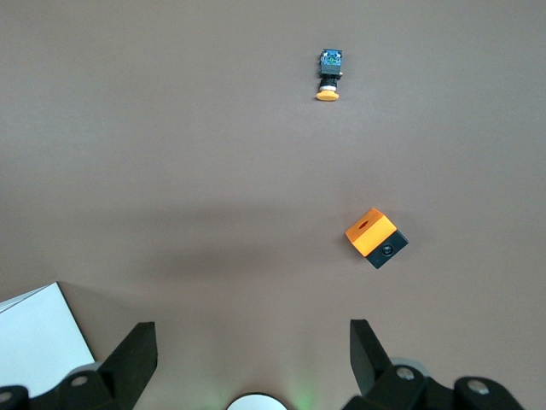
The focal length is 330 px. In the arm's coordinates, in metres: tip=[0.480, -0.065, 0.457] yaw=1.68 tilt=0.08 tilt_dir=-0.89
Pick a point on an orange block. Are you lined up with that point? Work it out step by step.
Orange block: pixel (375, 237)
Spot straight below the gripper: (283, 199)
Gap right in the image ≈ 0.157 m
Gap up in the image ≈ -0.056 m
Image right, in the arm's axes = (cos(yaw), sin(yaw)) = (cos(1.68), sin(1.68)) = (-0.109, 0.994)
Image up, in the arm's axes = (-sin(yaw), cos(yaw)) = (-0.994, -0.109)
Move = gap right * image right + gap up * image up = 0.157 * (-0.109, 0.994) + (-0.056) * (-0.994, -0.109) = (0.039, 0.162) m
Goal = tip + move = (0.480, -0.065) + (0.039, 0.162) = (0.519, 0.097) m
Distance to move = sqrt(0.039^2 + 0.162^2) = 0.167 m
Lined up (within 0.02 m)? 0.167 >= 0.02, so no
